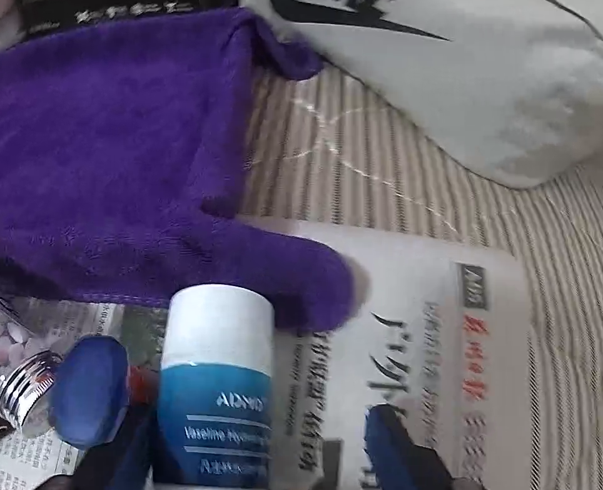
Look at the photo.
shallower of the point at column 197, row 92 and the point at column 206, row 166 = point at column 206, row 166
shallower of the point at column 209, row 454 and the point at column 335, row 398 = point at column 209, row 454
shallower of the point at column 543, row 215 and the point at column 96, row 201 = point at column 96, row 201
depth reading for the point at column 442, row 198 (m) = 0.20
